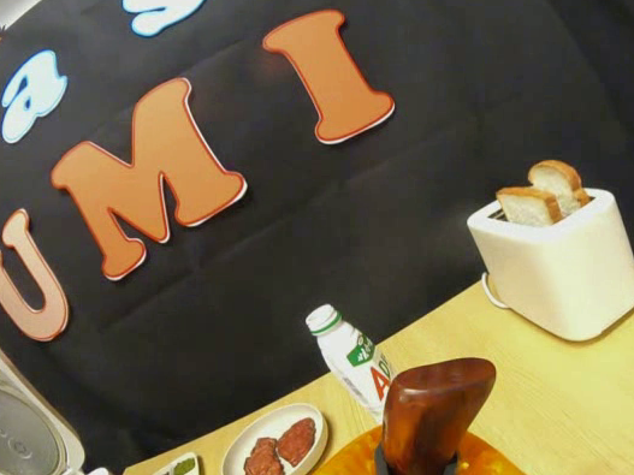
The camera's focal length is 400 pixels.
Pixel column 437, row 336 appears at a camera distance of 579 millimetres.
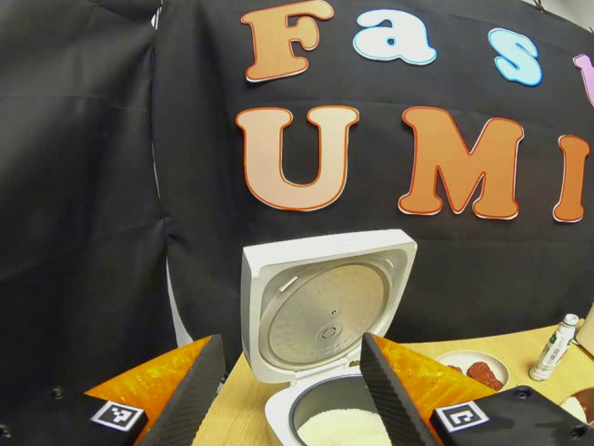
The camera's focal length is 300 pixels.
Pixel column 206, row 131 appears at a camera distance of 809 millimetres.
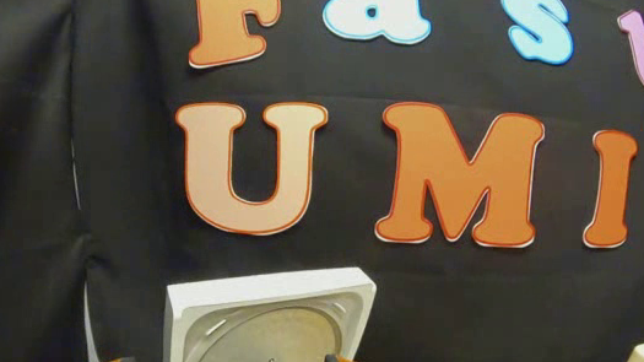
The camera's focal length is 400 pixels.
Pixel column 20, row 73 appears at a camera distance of 636 millimetres.
